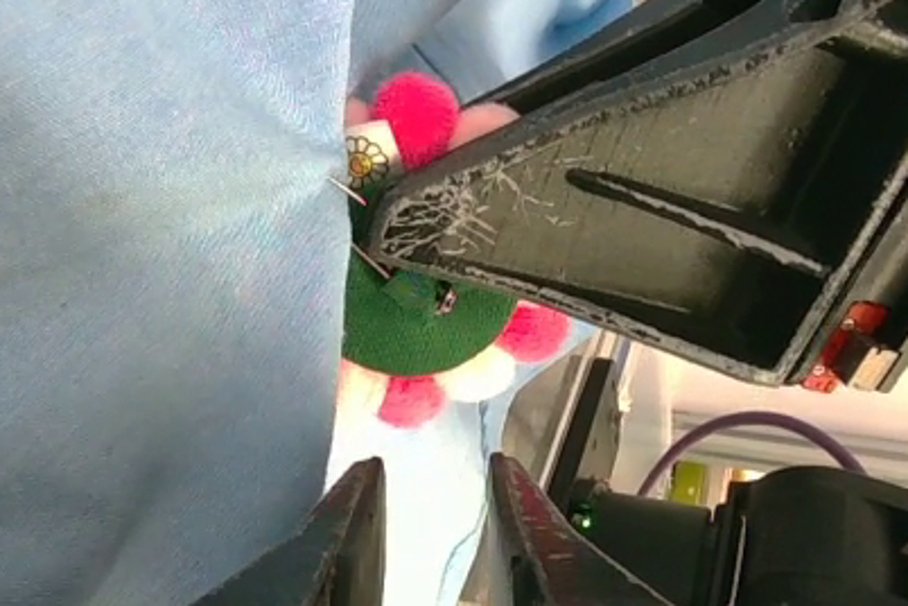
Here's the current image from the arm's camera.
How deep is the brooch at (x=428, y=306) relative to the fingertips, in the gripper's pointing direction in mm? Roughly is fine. 33 mm
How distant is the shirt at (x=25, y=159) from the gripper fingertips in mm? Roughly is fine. 80 mm
